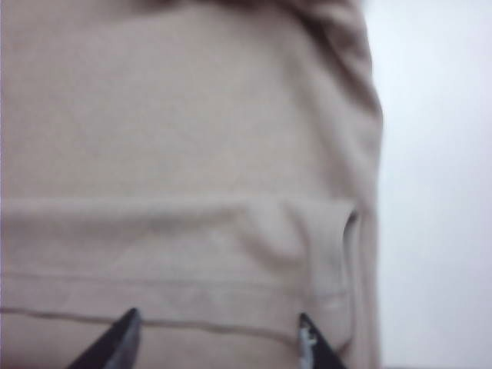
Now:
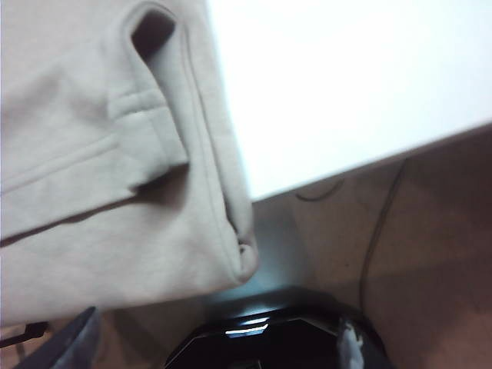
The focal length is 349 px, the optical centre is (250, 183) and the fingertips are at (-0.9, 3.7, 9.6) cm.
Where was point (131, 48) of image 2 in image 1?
[341, 251]
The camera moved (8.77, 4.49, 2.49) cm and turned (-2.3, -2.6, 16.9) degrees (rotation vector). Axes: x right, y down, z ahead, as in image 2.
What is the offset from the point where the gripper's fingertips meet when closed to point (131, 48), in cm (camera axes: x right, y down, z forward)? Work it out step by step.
Same point in image 1: (341, 251)
Lens distortion: small
Corrected for the turn = (341, 251) rotated by (2.3, 2.6, -16.9) degrees = (371, 206)
Shift in x = 371 - 131 = 240 px
Pixels from centre = 371 - 250 = 121 px
Depth = (focal length · move right - pixels from centre · move ahead) / shift = (349 · 8.77 - 121 · 2.49) / 240 = (3060.73 - 301.29) / 240 = 2759.44 / 240 = 11.5 cm
Right of the camera = (x - centre x) · depth / focal length = (131 - 250) · 11.5 / 349 = -3.9 cm
Down from the camera = (y - centre y) · depth / focal length = (48 - 183) · 11.5 / 349 = -4.4 cm
Offset = (right, down, depth) - fingertips = (-3.9, -4.4, 11.5) - (-0.9, 3.7, 9.6) = (-3.0, -8.1, 1.9) cm
Between the fingers? no
